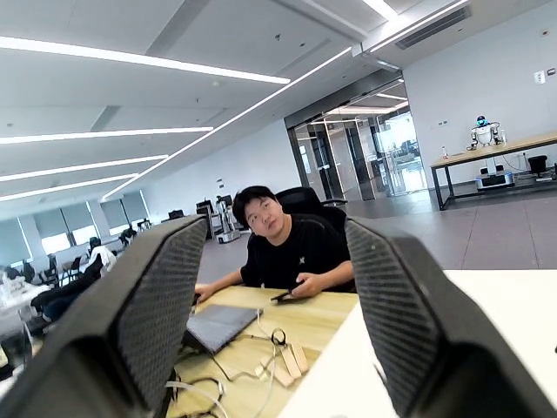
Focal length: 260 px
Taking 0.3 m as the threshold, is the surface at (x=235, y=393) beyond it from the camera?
Yes
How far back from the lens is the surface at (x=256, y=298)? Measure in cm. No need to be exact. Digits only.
115
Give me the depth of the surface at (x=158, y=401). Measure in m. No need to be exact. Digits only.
0.07
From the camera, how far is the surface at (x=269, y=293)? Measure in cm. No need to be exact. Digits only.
115
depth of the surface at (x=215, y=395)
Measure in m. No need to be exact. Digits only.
0.65
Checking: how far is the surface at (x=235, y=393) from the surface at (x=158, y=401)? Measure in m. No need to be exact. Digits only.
0.69
